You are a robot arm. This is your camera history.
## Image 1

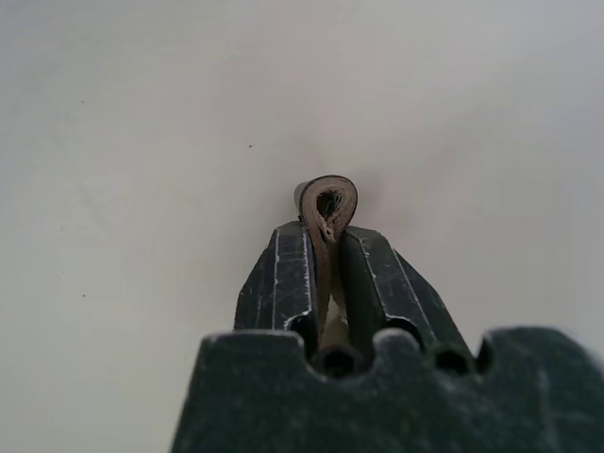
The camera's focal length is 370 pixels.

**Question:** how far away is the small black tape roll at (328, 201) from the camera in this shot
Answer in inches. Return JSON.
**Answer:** {"estimate_in": 4}

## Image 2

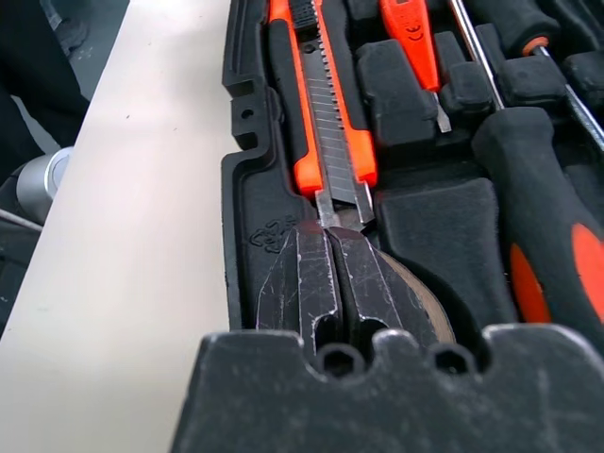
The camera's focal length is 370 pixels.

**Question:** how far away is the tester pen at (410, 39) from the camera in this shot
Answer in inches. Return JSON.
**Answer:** {"estimate_in": 6}

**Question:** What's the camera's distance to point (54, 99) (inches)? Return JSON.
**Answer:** {"estimate_in": 34}

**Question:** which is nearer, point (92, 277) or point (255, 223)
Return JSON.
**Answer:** {"estimate": "point (255, 223)"}

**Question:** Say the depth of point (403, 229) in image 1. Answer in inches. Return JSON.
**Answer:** {"estimate_in": 4}

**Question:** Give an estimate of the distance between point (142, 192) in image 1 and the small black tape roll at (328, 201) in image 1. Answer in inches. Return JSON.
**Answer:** {"estimate_in": 2}

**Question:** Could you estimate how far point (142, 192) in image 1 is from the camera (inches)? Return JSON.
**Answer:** {"estimate_in": 5}

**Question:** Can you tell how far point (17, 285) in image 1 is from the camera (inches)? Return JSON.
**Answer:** {"estimate_in": 4}

